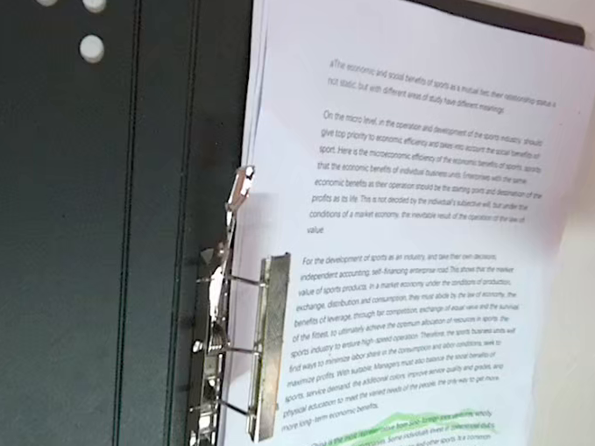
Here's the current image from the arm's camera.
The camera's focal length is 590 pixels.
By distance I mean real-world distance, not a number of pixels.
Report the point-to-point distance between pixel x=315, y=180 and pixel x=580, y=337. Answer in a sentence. My estimate is 252 millimetres.
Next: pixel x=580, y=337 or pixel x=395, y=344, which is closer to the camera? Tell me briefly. Pixel x=395, y=344, it seems.
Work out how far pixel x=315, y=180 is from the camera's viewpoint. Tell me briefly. Roughly 247 millimetres from the viewpoint.
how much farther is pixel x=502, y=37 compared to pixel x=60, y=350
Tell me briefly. About 96 millimetres further away.
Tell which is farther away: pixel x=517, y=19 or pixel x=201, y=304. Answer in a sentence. I think pixel x=517, y=19.
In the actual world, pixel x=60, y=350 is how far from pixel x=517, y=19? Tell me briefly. roughly 257 millimetres
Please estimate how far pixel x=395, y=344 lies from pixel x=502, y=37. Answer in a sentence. I get 151 millimetres.
